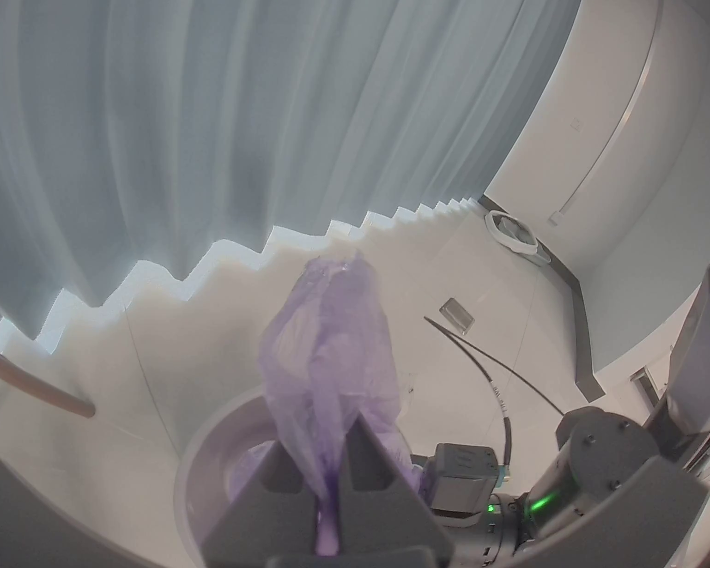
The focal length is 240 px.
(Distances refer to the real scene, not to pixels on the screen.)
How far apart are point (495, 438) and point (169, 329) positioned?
0.834 metres

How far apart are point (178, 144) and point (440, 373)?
0.746 metres

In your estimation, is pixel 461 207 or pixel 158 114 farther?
pixel 461 207

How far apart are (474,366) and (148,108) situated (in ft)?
3.074

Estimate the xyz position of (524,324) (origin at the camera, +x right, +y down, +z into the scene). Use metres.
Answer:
(0.734, 0.177, 0.936)

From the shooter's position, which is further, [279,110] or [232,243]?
[232,243]

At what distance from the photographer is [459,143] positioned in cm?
93.4

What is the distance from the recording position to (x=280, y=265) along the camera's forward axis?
647 millimetres

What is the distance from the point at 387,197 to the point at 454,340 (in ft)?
1.894

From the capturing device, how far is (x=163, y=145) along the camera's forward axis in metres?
0.250

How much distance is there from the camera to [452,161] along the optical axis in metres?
1.022

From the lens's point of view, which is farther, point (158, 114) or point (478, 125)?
point (478, 125)

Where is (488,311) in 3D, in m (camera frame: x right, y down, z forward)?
(0.524, 0.109, 0.886)

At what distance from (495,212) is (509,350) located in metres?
1.230

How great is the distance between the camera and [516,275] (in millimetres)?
1218

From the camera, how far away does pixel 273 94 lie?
1.128 feet

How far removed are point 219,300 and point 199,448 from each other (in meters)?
0.406

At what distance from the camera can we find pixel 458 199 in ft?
4.763

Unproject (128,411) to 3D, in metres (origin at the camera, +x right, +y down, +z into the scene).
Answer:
(-0.390, 0.235, 0.279)

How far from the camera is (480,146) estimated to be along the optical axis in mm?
1100

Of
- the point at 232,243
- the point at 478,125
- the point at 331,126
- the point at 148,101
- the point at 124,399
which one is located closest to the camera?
the point at 148,101

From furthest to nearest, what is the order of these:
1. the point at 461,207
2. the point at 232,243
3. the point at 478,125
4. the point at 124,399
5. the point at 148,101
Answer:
the point at 461,207 > the point at 478,125 > the point at 232,243 > the point at 124,399 > the point at 148,101

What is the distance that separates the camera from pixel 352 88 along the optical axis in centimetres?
43.7
